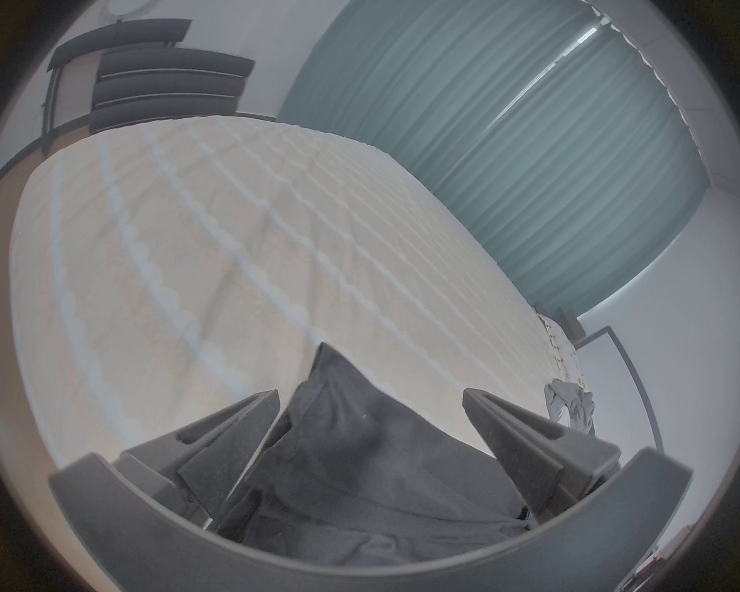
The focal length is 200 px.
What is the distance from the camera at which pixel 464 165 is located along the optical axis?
1161mm

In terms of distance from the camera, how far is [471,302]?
44.5 centimetres

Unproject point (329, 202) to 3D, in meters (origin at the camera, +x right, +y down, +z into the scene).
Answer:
(-0.066, -0.158, 0.315)

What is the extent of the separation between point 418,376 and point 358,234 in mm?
226

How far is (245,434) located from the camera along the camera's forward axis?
6.1 centimetres

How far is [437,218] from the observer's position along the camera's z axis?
2.432 feet

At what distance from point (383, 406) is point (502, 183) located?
1.58 metres

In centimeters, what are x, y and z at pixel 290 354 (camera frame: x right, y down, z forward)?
(-6.3, 4.7, 15.2)

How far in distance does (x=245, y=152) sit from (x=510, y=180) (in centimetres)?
153.9

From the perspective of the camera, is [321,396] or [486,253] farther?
[486,253]

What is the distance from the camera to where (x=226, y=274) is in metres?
0.15

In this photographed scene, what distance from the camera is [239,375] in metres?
0.12

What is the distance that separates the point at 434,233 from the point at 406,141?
3.754ft

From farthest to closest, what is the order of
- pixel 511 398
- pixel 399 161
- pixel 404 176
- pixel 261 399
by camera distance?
pixel 399 161, pixel 404 176, pixel 511 398, pixel 261 399

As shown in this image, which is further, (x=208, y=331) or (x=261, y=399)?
(x=208, y=331)

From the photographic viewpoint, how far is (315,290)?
0.20 metres

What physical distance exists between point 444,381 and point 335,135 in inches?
33.78

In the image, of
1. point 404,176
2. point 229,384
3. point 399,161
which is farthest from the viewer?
point 399,161

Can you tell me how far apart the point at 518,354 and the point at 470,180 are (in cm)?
124.6

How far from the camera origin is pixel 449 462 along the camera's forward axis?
0.16 m

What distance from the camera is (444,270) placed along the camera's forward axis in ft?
1.46

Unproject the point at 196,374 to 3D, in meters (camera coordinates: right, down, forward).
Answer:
(-0.113, 0.052, 0.102)

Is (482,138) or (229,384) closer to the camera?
(229,384)
